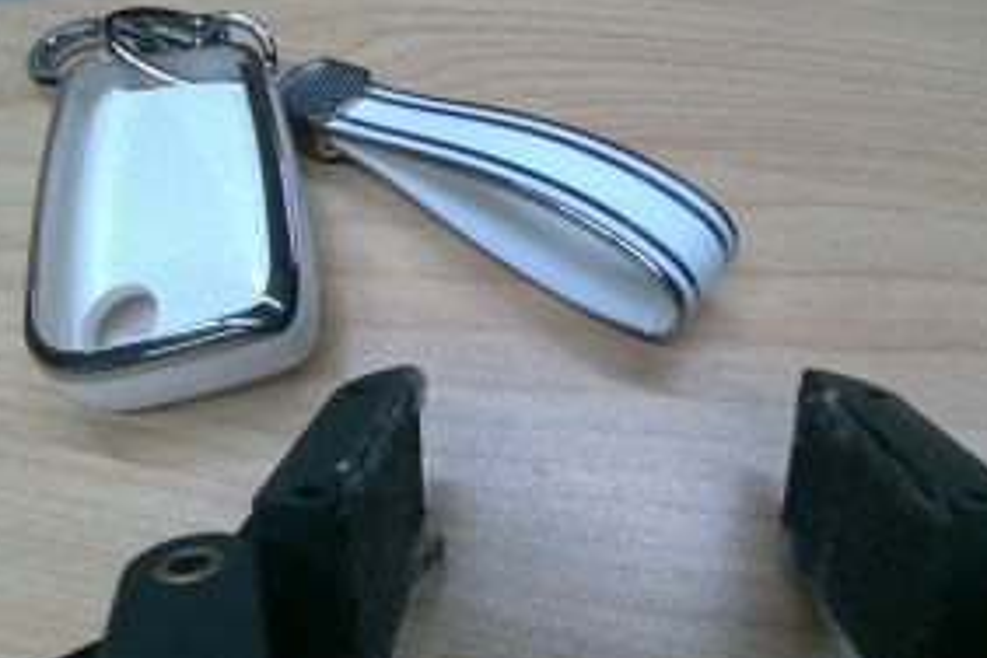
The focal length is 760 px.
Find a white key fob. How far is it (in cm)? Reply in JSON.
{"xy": [169, 208], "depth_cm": 11.9}
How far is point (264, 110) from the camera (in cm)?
12.9
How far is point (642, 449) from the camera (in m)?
0.115
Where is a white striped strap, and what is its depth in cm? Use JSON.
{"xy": [540, 176], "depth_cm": 11.8}
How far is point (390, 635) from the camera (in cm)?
7.9
